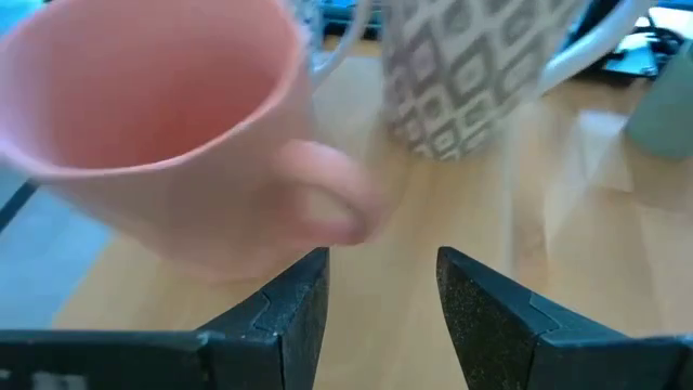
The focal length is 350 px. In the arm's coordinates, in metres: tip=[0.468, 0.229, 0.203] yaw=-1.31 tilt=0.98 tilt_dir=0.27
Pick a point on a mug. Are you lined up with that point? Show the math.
Mug: at (470, 48)
Going straight down, the gripper lands at: (375, 315)
Error right in the picture: about 0.036 m
Error up in the picture: about 0.071 m
Picture right, in the arm's axes = (cos(yaw), sin(yaw)) = (cos(-1.31), sin(-1.31)) = (0.258, -0.966)
Picture up, in the arm's axes = (-sin(yaw), cos(yaw)) = (0.966, 0.258)
Move = error right * picture right + error up * picture up = 0.036 * (0.258, -0.966) + 0.071 * (0.966, 0.258) = (0.078, -0.016) m
New position = tip + move = (0.468, 0.229) + (0.078, -0.016) = (0.546, 0.213) m
Distance to move = sqrt(0.078^2 + (-0.016)^2) = 0.080 m
Lined up (within 0.02 m)? 0.080 >= 0.02, so no
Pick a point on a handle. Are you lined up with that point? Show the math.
Handle: at (600, 41)
Going straight down, the gripper lands at: (375, 315)
Error right in the picture: about 0.105 m
Error up in the picture: about 0.101 m
Picture right, in the arm's axes = (cos(yaw), sin(yaw)) = (cos(-1.31), sin(-1.31)) = (0.258, -0.966)
Picture up, in the arm's axes = (-sin(yaw), cos(yaw)) = (0.966, 0.258)
Move = error right * picture right + error up * picture up = 0.105 * (0.258, -0.966) + 0.101 * (0.966, 0.258) = (0.125, -0.075) m
New position = tip + move = (0.468, 0.229) + (0.125, -0.075) = (0.593, 0.154) m
Distance to move = sqrt(0.125^2 + (-0.075)^2) = 0.146 m
Lined up (within 0.02 m)? 0.146 >= 0.02, so no
